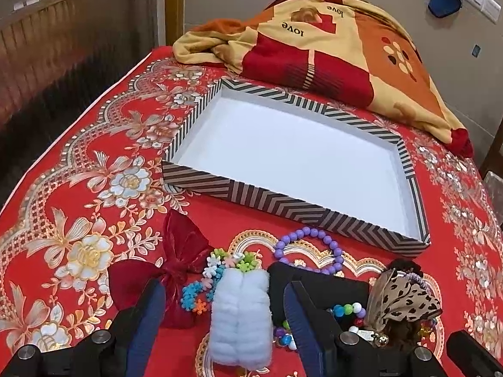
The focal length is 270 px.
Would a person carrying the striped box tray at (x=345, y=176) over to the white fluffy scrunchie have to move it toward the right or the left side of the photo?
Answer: left
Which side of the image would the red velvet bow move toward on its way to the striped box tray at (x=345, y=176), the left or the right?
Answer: right
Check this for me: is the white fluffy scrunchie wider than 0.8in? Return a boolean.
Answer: true
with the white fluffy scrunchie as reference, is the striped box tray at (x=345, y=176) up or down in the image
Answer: up
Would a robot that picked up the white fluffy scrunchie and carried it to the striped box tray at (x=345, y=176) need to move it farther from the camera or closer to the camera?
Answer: farther
